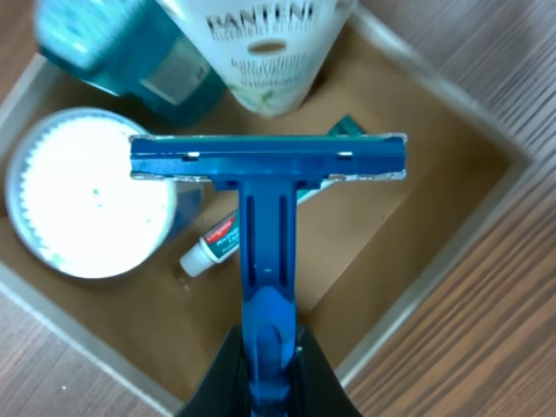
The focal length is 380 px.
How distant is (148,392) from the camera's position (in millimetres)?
167

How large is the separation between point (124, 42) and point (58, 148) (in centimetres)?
7.9

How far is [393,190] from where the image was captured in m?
0.253

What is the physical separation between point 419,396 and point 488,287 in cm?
9.2

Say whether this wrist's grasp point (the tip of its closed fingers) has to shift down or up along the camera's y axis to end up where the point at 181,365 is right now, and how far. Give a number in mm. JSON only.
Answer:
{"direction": "down", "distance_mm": 49}

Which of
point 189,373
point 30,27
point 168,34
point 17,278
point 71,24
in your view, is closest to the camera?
point 71,24

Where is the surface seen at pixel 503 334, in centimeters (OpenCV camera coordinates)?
(15.7, 8.8, 26.2)

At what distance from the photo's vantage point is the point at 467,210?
16.6 centimetres

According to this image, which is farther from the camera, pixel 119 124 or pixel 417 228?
pixel 417 228

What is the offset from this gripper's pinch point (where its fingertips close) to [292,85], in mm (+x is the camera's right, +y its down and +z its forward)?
(9, -87, 67)

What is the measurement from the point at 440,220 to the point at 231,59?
0.126 metres

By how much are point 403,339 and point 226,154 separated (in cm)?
23.7

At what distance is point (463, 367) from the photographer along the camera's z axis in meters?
0.266

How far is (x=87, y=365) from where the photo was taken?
0.900ft

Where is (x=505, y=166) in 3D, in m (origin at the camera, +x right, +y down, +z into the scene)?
(0.096, -0.018, 0.160)

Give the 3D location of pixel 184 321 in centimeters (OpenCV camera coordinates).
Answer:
(-6.1, 7.4, 24.4)

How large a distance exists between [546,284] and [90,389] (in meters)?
0.335

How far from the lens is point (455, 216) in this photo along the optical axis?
0.173 meters

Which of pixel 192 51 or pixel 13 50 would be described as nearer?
pixel 192 51

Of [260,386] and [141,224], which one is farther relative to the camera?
[141,224]

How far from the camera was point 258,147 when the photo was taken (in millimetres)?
76

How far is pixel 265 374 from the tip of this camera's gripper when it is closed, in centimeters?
2.0

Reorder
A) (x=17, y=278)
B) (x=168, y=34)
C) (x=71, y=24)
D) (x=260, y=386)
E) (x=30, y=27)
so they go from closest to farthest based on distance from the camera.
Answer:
(x=260, y=386)
(x=71, y=24)
(x=168, y=34)
(x=17, y=278)
(x=30, y=27)

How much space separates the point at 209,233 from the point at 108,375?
0.462ft

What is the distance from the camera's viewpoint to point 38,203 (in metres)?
0.177

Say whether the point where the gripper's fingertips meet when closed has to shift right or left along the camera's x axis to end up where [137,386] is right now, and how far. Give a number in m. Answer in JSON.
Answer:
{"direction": "left", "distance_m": 0.061}

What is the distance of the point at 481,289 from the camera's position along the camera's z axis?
25.9 centimetres
